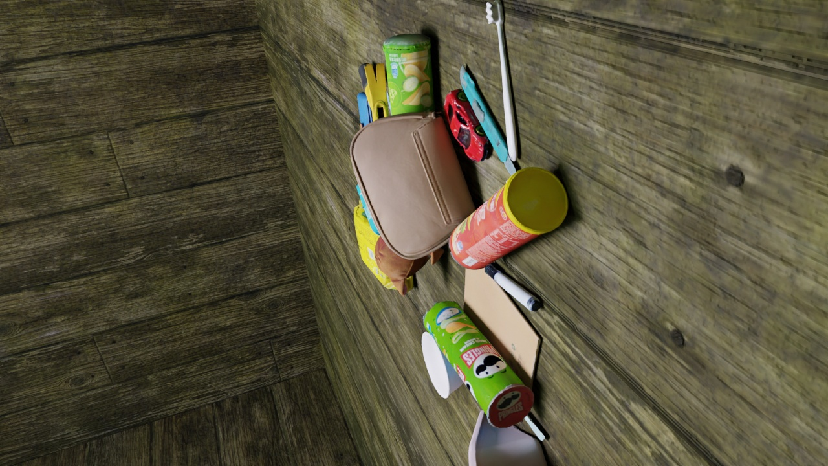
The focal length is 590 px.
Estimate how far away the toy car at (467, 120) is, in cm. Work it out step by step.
Edge pixels: (448, 93), (483, 160)
Physical size across the view ≈ 10.1 cm
Size in pixels = √((483 − 448)² + (160 − 93)²) = 76 px
Distance = focal length × physical size ÷ size in pixels = 590 × 10.1 ÷ 76 = 78.4 cm
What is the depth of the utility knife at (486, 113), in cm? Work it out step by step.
Edge pixels: (460, 69), (514, 173)
Physical size across the view ≈ 14.6 cm
Size in pixels = √((514 − 460)² + (173 − 69)²) = 117 px
Distance = focal length × physical size ÷ size in pixels = 590 × 14.6 ÷ 117 = 73.6 cm
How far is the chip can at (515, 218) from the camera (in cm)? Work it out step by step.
Edge pixels: (448, 246), (564, 186)
Physical size across the view ≈ 15.6 cm
Size in pixels = √((564 − 448)² + (246 − 186)²) = 131 px
Distance = focal length × physical size ÷ size in pixels = 590 × 15.6 ÷ 131 = 70.3 cm
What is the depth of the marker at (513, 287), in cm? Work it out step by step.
Edge pixels: (485, 266), (539, 309)
Physical size across the view ≈ 9.1 cm
Size in pixels = √((539 − 485)² + (309 − 266)²) = 69 px
Distance = focal length × physical size ÷ size in pixels = 590 × 9.1 ÷ 69 = 77.8 cm
